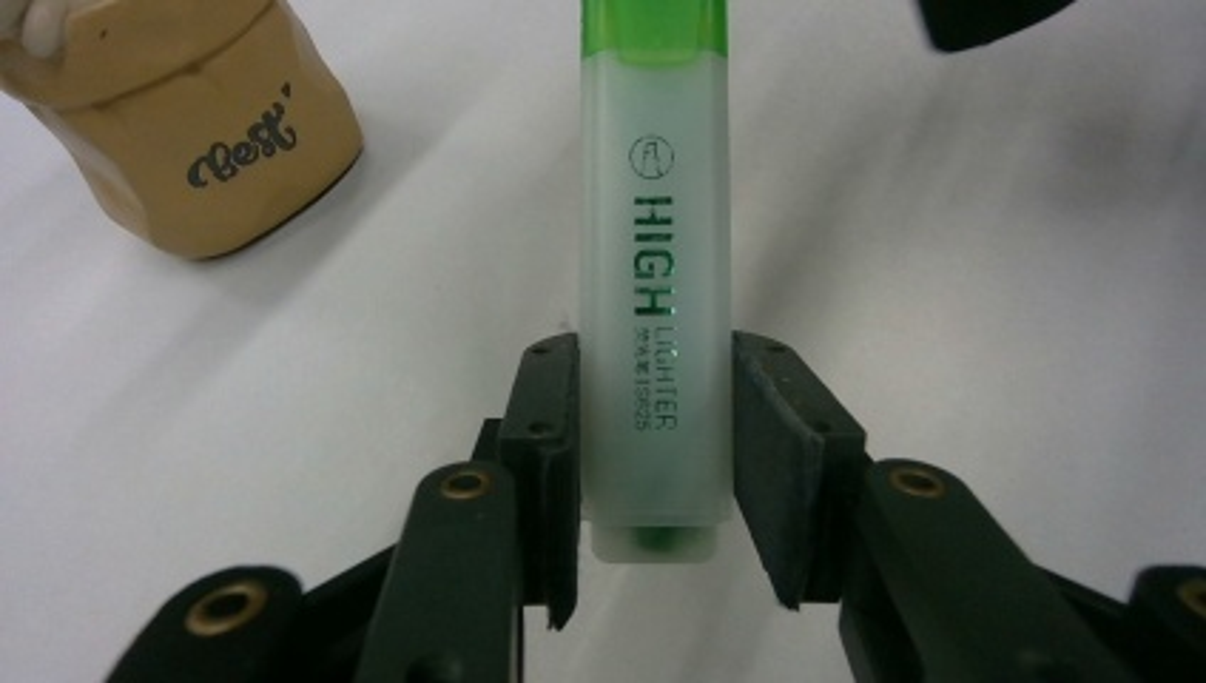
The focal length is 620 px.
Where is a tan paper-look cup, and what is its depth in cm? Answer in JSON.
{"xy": [186, 95], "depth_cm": 16.0}
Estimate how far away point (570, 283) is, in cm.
17.9
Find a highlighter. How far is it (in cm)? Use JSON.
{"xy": [655, 337], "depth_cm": 7.9}
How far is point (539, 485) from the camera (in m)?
0.068
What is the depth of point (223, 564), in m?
0.150
